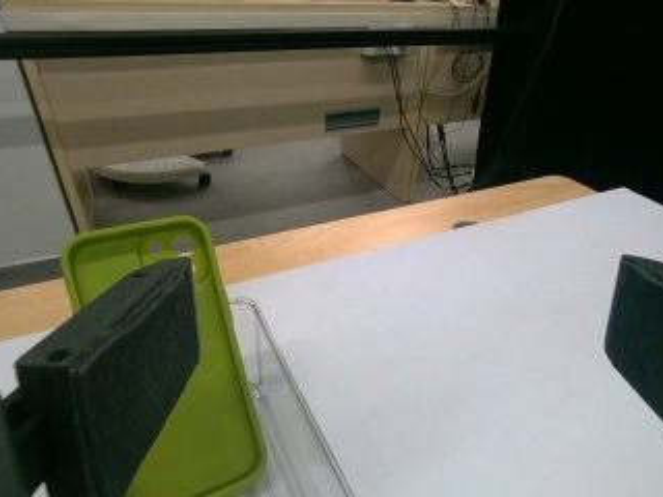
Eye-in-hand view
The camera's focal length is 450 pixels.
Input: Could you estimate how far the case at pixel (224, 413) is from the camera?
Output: Around 24.8 cm
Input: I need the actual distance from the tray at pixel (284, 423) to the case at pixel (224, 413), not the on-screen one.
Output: Around 4.9 cm
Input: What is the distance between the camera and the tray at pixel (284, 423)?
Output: Around 28.2 cm
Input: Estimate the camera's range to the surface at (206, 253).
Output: Around 26.0 cm
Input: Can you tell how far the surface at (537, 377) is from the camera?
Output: Around 31.9 cm
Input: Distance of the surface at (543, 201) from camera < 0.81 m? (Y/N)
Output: Y
